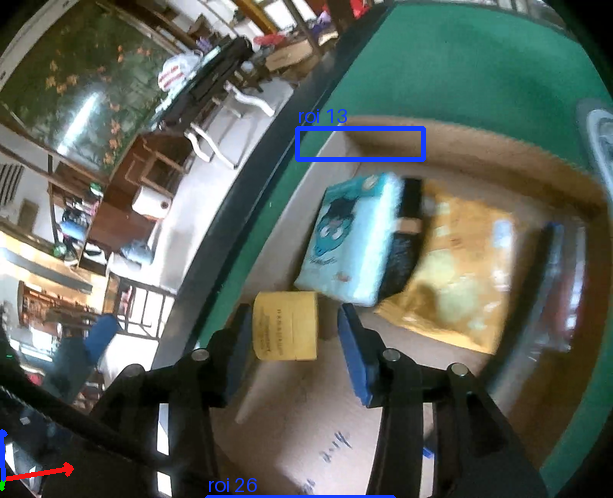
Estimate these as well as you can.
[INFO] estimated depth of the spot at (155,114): 1268 millimeters
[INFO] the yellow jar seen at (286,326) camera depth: 126 millimeters
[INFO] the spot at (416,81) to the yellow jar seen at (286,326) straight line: 252 millimeters
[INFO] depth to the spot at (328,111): 217 millimeters
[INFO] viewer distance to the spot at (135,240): 2086 millimeters
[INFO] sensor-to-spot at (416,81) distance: 168 millimeters
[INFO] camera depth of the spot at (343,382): 126 millimeters
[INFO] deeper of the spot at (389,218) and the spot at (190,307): the spot at (190,307)
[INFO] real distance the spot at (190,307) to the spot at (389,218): 205 millimeters
